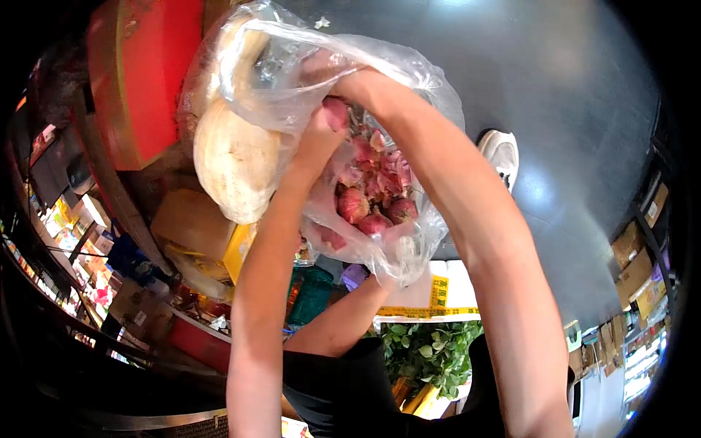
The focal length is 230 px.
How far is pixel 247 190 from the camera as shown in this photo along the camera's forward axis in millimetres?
327

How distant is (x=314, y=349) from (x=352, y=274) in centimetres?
45.5

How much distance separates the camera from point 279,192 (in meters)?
0.310

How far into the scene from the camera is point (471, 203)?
0.139 m

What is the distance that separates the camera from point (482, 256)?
0.141 m

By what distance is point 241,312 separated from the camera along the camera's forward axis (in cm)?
21.3

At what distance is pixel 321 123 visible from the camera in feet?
1.102

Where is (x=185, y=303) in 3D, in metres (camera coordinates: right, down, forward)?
(-0.798, 0.397, 0.908)

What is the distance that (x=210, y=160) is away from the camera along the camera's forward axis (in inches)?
10.59

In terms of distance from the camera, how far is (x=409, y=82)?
196mm

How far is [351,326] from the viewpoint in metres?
0.433

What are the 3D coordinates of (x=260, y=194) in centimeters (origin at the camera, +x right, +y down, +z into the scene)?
(-13.4, -5.3, 36.1)

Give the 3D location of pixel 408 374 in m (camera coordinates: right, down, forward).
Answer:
(0.237, 0.522, 0.646)
